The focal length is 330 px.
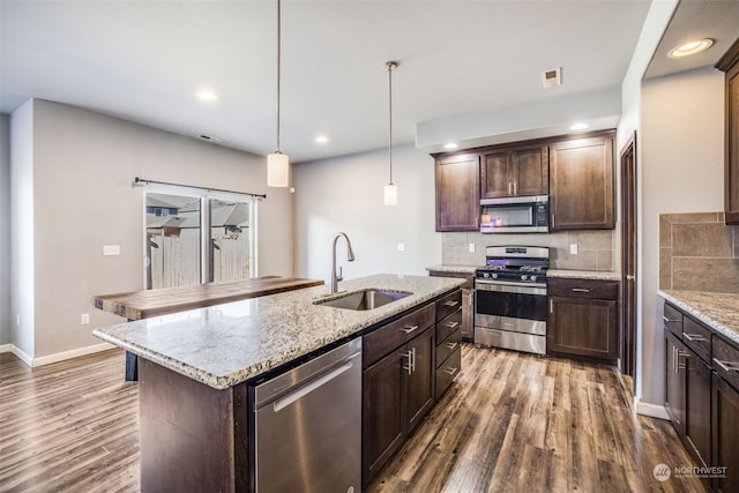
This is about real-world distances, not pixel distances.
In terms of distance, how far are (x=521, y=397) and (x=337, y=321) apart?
77.0 inches

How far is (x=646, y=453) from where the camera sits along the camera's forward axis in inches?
76.2

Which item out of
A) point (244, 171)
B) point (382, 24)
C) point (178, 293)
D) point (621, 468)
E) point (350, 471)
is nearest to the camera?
point (350, 471)

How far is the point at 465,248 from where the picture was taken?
4434 mm

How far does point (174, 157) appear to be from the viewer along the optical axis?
4348mm

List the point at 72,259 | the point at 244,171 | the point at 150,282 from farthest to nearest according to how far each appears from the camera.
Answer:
the point at 244,171 > the point at 150,282 > the point at 72,259

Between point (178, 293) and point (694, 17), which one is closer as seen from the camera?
point (694, 17)

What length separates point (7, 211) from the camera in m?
3.62

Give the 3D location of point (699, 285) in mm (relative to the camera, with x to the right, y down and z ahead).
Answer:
(2180, 260, 2176)

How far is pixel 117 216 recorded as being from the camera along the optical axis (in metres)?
3.83

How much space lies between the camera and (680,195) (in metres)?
2.22

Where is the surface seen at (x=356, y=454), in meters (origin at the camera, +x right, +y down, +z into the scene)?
(-0.06, 0.94, 1.48)

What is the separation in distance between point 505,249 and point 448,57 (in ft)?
7.78

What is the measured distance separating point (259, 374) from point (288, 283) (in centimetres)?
242

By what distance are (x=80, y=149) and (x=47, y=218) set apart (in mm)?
806

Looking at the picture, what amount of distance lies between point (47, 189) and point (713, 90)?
562cm

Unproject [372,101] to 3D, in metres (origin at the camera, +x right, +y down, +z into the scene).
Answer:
(0.03, -1.47, 3.34)

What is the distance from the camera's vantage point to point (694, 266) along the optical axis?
219 cm

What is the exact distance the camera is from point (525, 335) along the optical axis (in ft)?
11.7

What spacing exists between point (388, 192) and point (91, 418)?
9.15 ft

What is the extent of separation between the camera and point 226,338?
127cm

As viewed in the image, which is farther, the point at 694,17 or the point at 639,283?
the point at 639,283
